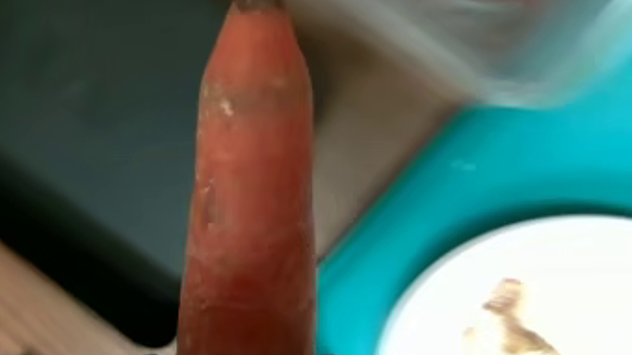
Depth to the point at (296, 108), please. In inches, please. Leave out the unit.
3.4
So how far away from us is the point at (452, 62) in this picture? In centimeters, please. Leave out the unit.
29.1
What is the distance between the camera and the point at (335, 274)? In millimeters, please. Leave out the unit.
324
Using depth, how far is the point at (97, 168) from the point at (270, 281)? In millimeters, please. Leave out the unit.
289
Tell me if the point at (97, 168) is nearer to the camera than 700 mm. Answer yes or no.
Yes.
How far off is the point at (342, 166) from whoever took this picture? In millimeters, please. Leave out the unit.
315
